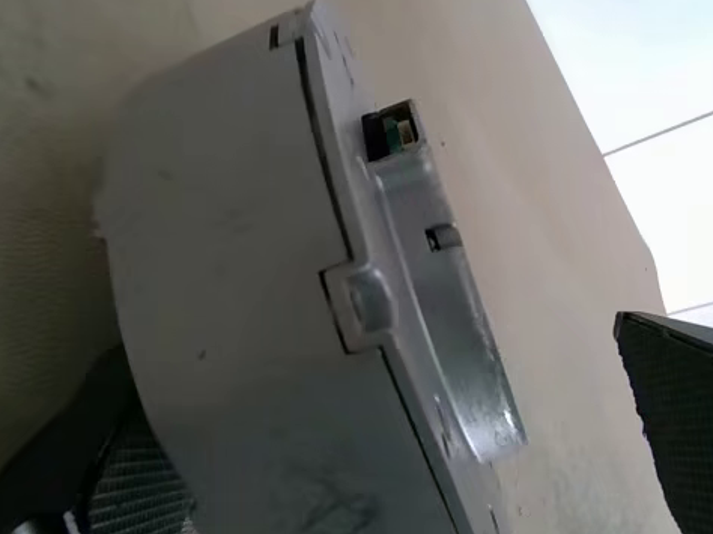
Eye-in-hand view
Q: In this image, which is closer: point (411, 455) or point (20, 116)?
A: point (411, 455)
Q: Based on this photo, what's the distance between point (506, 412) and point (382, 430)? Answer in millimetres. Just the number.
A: 42
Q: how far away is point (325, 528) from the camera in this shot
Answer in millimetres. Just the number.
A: 69
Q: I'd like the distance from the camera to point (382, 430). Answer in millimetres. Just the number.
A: 66
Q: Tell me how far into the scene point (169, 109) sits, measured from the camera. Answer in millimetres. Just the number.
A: 77
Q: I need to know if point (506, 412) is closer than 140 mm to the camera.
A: yes
